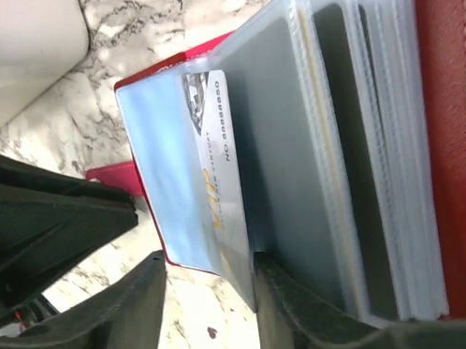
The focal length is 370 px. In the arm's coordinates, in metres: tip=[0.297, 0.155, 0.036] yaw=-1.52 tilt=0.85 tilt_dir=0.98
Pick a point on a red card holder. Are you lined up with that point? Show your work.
Red card holder: pixel (450, 10)
Spot straight below the gripper: (221, 253)
Offset right in the image ~ 0.067 m
Offset up in the image ~ 0.085 m
Image right, in the arm's axes = (cos(yaw), sin(yaw)) = (cos(-1.52), sin(-1.52)) = (0.051, -0.999)
Image up, in the arm's axes = (-sin(yaw), cos(yaw)) = (0.999, 0.051)
Move = offset right * image right + offset up * image up = 0.067 * (0.051, -0.999) + 0.085 * (0.999, 0.051) = (0.088, -0.063) m
Target = tip + move = (0.297, 0.155) + (0.088, -0.063) = (0.385, 0.092) m
Distance to move = sqrt(0.088**2 + (-0.063)**2) = 0.108 m
Lined up (within 0.02 m)? 0.108 >= 0.02, so no
